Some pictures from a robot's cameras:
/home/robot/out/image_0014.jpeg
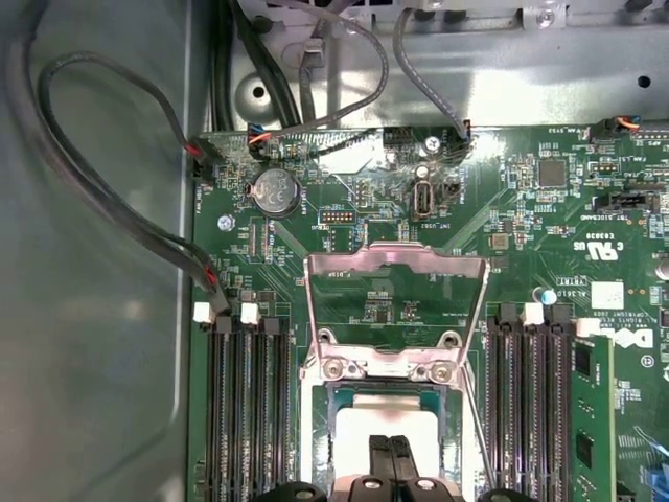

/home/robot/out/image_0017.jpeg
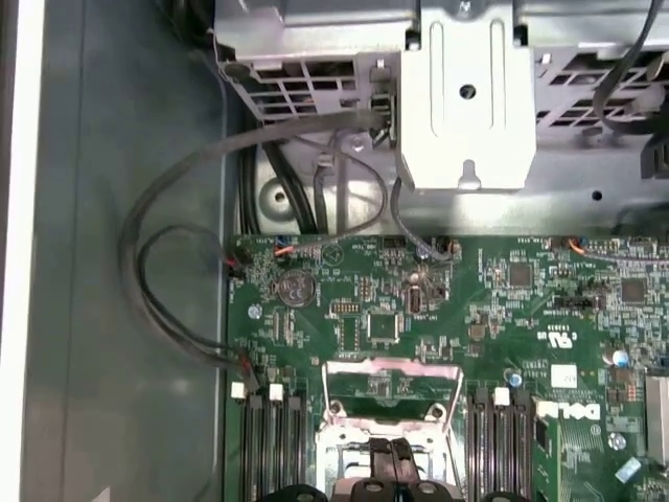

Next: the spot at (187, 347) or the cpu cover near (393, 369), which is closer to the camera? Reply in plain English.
In the depth comparison of the spot at (187, 347) and the cpu cover near (393, 369), the closer one is the spot at (187, 347).
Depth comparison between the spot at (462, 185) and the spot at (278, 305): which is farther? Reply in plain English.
Seen from the camera, of the spot at (462, 185) and the spot at (278, 305) the further one is the spot at (278, 305).
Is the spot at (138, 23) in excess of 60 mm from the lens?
yes
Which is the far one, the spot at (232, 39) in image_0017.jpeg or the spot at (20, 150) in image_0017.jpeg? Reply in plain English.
Measured from the camera, the farther of the spot at (232, 39) in image_0017.jpeg and the spot at (20, 150) in image_0017.jpeg is the spot at (232, 39) in image_0017.jpeg.
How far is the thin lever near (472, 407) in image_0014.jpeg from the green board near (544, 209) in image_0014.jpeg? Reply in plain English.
As the crow flies, the thin lever near (472, 407) in image_0014.jpeg to the green board near (544, 209) in image_0014.jpeg is 90 mm.
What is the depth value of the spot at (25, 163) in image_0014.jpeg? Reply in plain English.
Judging by eye, the spot at (25, 163) in image_0014.jpeg is 104 mm from the camera.
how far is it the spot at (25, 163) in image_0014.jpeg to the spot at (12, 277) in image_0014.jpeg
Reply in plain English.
From the spot at (25, 163) in image_0014.jpeg to the spot at (12, 277) in image_0014.jpeg it is 29 mm.
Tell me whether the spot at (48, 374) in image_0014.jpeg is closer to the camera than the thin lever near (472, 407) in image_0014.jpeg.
yes
